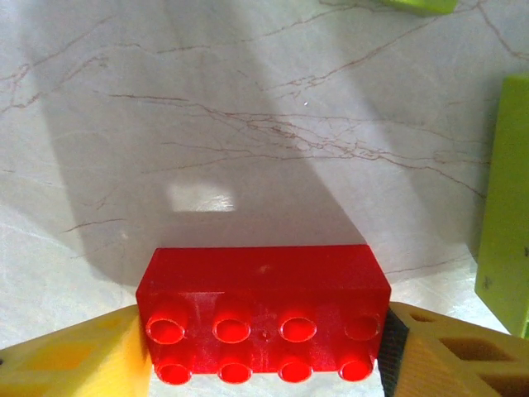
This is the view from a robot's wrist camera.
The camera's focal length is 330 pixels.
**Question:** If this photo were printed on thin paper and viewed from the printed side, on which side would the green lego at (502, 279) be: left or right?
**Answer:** right

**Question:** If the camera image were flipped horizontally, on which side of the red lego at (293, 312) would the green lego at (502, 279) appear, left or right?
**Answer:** left

